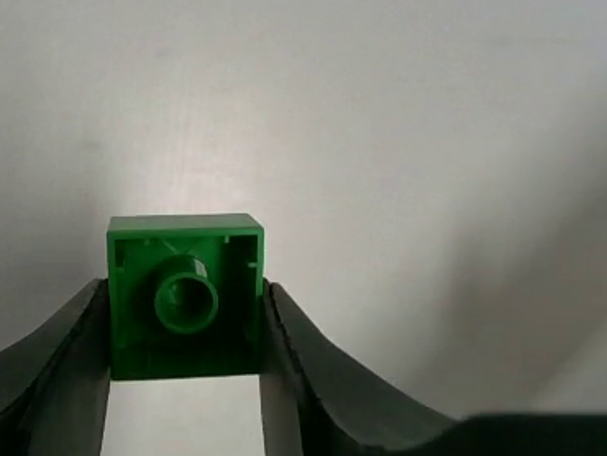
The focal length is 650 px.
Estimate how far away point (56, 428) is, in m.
0.089
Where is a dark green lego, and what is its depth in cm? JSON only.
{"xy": [184, 273], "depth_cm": 13.0}
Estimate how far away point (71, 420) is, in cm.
9.9
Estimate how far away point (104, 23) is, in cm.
26.4
